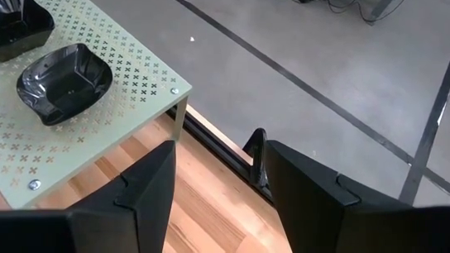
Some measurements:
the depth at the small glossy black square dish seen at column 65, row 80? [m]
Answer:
Around 0.30 meters.
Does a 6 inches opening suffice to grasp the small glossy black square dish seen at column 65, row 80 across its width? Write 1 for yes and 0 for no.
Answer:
1
